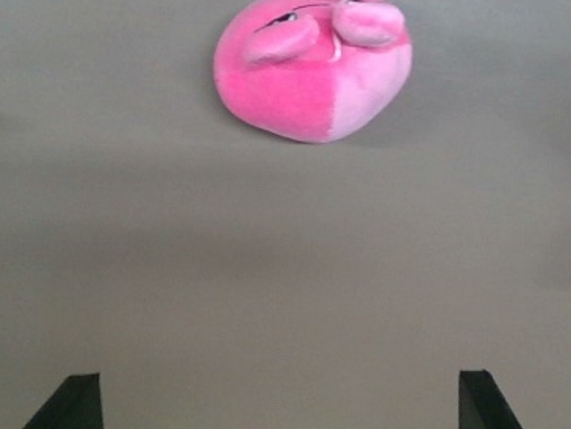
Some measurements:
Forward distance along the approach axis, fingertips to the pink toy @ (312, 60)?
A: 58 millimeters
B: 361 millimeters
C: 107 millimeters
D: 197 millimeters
B
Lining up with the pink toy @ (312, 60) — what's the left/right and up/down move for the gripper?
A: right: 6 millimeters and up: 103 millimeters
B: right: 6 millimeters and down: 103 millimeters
A
